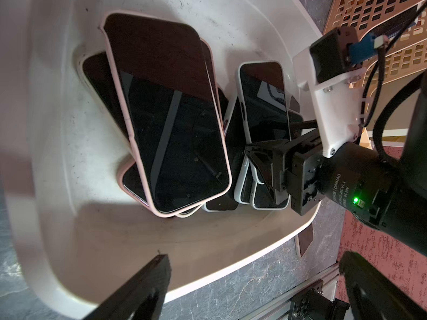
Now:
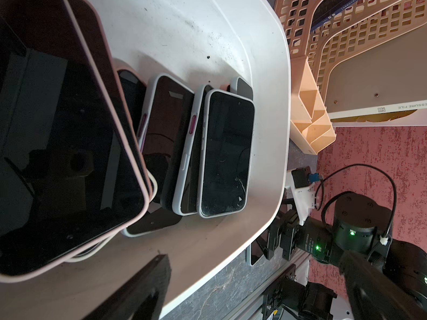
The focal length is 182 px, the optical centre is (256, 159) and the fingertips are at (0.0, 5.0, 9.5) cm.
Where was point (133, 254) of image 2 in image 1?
[204, 226]
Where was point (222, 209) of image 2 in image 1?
[269, 205]
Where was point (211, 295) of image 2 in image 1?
[249, 284]
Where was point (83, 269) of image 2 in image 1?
[175, 229]
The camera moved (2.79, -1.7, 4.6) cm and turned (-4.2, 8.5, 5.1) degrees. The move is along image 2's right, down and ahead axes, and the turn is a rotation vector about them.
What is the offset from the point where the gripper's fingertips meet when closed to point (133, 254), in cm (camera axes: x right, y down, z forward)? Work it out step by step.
Match in image 1: (204, 226)
Lens distortion: small
Corrected for the turn = (204, 226) rotated by (4.2, -8.5, -5.1) degrees = (181, 220)
Disparity in x = 181 - 133 = 48 px
Pixels from centre = 181 - 256 = -75 px
Depth = (focal length · move right - pixels from centre · move ahead) / disparity = (182 · 2.79 - (-75) · 4.6) / 48 = (507.78 - (-345)) / 48 = 852.78 / 48 = 17.8 cm
Right of the camera ≈ -12.2 cm
Down from the camera ≈ 8.8 cm
Offset = (right, down, depth) - fingertips = (-12.2, 8.8, 17.8) - (0.0, 5.0, 9.5) = (-12.2, 3.8, 8.3) cm
Would closing now pinch that exact spot? no
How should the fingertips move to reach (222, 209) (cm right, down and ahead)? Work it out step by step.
Match in image 1: (269, 205)
Lens distortion: small
Corrected for the turn = (269, 205) rotated by (4.2, -8.5, -5.1) degrees = (245, 191)
Disparity in x = 245 - 222 = 23 px
Pixels from centre = 245 - 256 = -11 px
Depth = (focal length · move right - pixels from centre · move ahead) / disparity = (182 · 2.79 - (-11) · 4.6) / 23 = (507.78 - (-50.6)) / 23 = 558.38 / 23 = 24.3 cm
Right of the camera ≈ -4.6 cm
Down from the camera ≈ 6.4 cm
Offset = (right, down, depth) - fingertips = (-4.6, 6.4, 24.3) - (0.0, 5.0, 9.5) = (-4.6, 1.4, 14.8) cm
Would closing now pinch that exact spot? no
